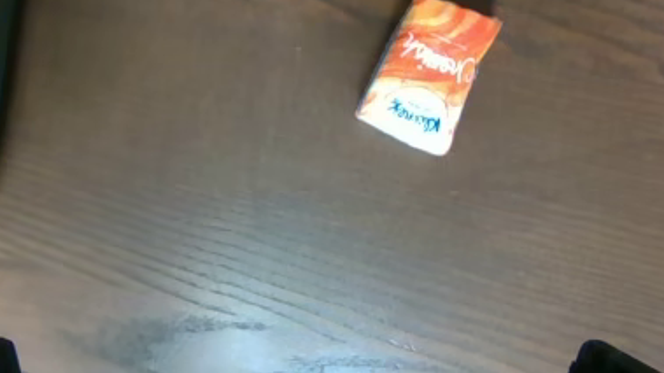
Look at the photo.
With the gripper opened to 0.07 meters, will the orange packet @ (410, 107) fit between the fingers? -> yes
How long is the orange packet @ (410, 107) in actual size in m? -> 0.072 meters
